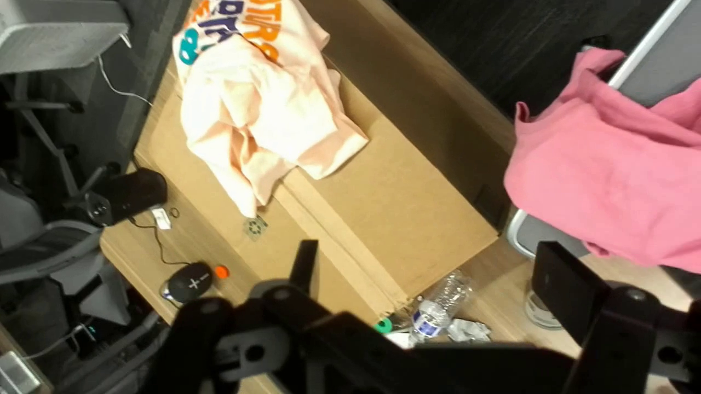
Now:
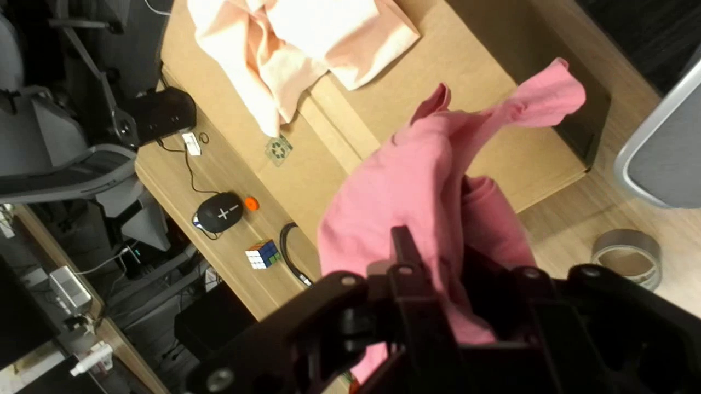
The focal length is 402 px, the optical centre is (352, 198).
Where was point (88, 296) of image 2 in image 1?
[37, 382]
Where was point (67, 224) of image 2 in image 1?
[12, 305]
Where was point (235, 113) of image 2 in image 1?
[215, 197]
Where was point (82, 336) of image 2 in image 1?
out of view
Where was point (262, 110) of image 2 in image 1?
[241, 197]
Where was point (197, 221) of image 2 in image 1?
[167, 292]
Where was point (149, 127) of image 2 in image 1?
[123, 207]
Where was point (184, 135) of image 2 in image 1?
[154, 211]
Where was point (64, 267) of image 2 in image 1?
[10, 352]
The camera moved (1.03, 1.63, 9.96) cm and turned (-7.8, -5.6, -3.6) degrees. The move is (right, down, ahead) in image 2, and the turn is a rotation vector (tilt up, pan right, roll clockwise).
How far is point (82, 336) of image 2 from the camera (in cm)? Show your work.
Same point in image 1: out of view, so can't triangulate
Depth by eye ~ 236.0 cm
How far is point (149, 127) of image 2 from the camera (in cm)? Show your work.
Same point in image 1: (123, 207)
Lens distortion: small
With the camera's turn undone = (123, 207) rotated by (7.8, 5.6, 3.6) degrees = (172, 140)
Shift in x = 172 - 149 = 23 px
Pixels from centre = 172 - 352 = -180 px
Depth = (focal length * move right - pixels from centre * move ahead) / shift = (402 * 1.03 - (-180) * 9.96) / 23 = (414.06 - (-1792.8)) / 23 = 2206.86 / 23 = 96.0 cm
